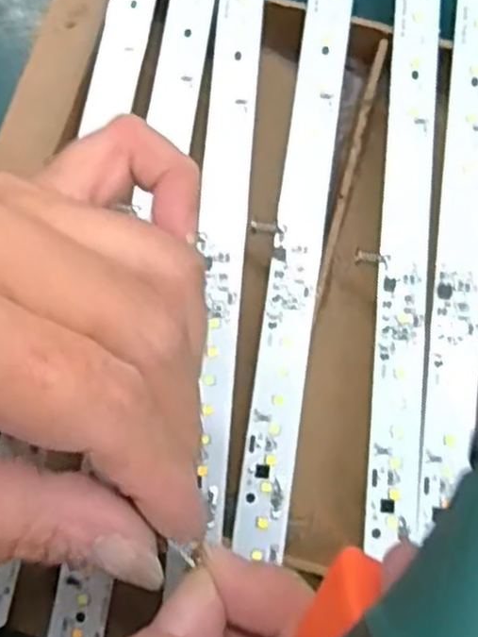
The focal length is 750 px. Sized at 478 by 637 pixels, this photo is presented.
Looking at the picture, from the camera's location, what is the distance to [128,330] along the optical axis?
160 millimetres

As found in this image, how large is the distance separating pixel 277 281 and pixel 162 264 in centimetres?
10.3

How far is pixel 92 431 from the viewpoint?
0.486ft

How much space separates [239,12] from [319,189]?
0.259 ft

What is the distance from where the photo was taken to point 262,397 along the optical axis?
26.6cm

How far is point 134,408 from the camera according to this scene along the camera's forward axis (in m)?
0.15

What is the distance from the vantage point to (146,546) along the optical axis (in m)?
0.17

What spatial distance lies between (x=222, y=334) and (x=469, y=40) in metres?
0.15

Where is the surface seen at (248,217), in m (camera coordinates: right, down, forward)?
(0.004, -0.039, 0.275)

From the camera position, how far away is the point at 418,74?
280 millimetres

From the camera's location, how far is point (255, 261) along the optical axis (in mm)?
274

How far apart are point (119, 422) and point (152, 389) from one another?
11 mm

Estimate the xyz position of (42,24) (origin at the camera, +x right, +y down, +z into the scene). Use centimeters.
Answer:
(-8.8, -13.2, 32.1)

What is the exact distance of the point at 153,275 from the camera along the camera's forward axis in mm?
171

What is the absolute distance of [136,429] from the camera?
6.09 inches

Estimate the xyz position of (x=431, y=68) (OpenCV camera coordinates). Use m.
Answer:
(0.076, -0.099, 0.281)
